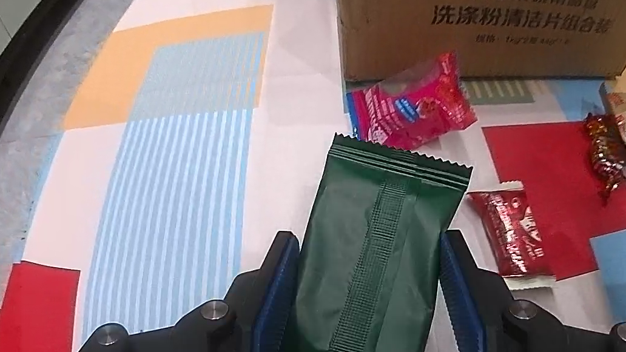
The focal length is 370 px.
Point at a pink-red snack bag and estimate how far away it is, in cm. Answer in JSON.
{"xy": [411, 103], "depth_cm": 19.6}
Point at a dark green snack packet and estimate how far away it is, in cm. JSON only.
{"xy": [372, 265], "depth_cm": 11.1}
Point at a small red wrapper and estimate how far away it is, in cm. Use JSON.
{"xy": [511, 232], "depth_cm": 16.8}
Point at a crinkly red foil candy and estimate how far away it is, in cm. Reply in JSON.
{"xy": [605, 151], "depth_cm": 20.1}
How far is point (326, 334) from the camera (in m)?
0.10
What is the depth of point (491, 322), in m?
0.07
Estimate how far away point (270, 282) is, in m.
0.09
